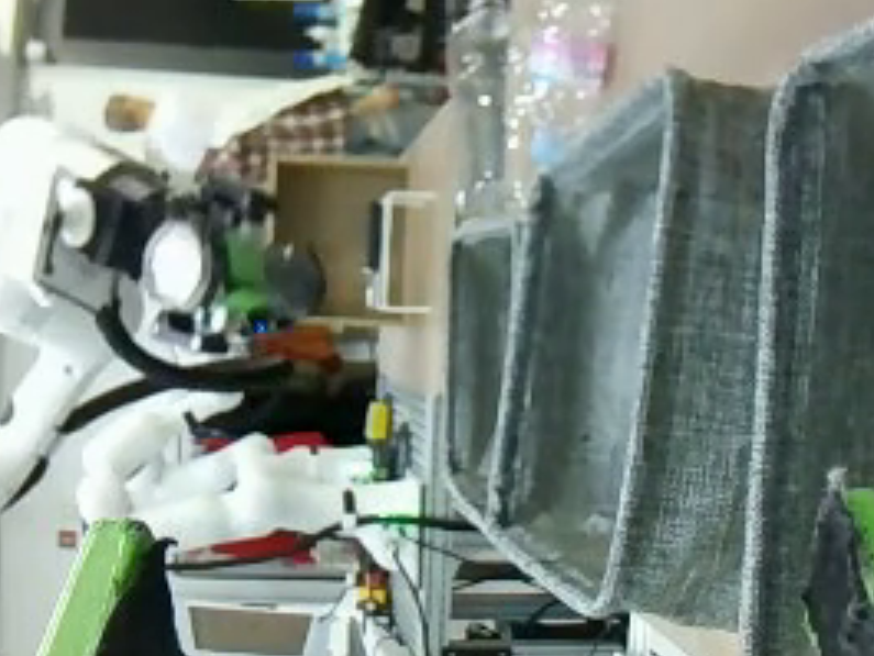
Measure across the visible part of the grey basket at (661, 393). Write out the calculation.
True size ≈ 21.4 cm
Edge pixels: (607, 611), (655, 82)
Size in the image = sqrt((655 - 607)^2 + (611 - 82)^2) = 531 px
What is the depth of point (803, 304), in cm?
38.0
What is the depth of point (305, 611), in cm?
295.2
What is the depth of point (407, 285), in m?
2.491
